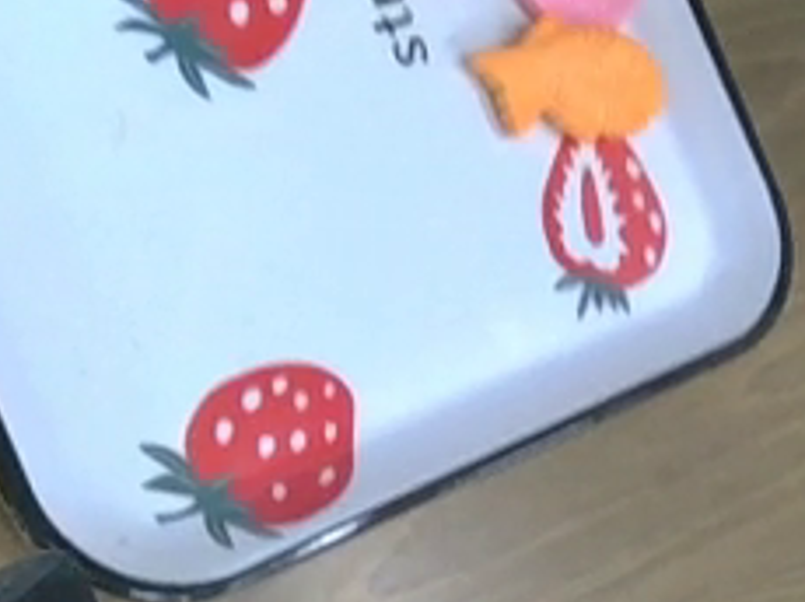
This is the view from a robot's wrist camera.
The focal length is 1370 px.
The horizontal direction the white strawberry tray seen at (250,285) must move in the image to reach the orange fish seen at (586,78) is right.
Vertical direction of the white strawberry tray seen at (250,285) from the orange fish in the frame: down
